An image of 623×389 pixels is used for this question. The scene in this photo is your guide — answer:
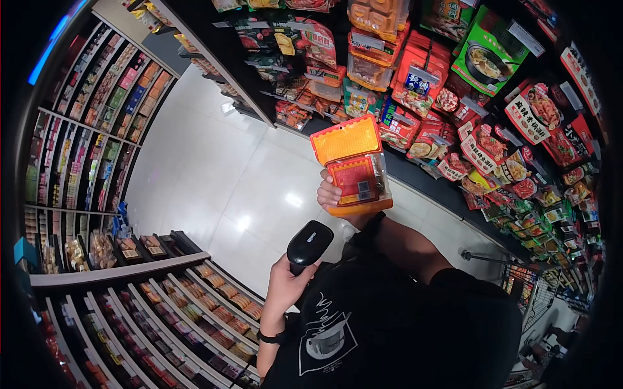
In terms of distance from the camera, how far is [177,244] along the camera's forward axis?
161.1cm

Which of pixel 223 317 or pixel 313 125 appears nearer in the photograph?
pixel 223 317

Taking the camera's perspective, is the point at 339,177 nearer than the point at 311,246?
No

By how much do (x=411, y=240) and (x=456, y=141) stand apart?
2.195 ft

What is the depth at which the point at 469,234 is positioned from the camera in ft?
4.297

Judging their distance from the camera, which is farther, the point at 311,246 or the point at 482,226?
the point at 482,226

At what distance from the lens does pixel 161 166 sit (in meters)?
1.932

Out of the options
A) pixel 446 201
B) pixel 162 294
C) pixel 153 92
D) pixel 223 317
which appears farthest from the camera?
pixel 153 92

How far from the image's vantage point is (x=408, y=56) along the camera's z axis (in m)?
0.523

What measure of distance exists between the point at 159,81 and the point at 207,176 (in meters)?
1.670

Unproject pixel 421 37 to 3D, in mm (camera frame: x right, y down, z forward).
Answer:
(438, -627, 509)

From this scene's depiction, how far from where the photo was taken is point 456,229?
1357mm

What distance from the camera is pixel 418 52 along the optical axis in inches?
19.80

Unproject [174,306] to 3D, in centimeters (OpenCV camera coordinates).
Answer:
(-87.1, 71.1, 89.9)

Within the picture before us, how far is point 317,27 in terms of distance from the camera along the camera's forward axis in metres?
0.535

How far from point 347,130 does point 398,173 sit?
112.3 cm

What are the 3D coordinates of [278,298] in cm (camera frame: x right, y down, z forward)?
(-6.3, 19.9, 34.4)

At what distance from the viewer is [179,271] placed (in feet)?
4.219

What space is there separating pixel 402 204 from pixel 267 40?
4.907ft

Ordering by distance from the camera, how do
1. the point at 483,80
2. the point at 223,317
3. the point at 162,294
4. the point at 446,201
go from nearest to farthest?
the point at 483,80, the point at 162,294, the point at 223,317, the point at 446,201

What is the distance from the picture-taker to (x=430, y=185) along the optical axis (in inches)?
54.88

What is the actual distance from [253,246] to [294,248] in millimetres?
1562

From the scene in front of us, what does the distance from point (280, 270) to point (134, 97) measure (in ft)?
9.373
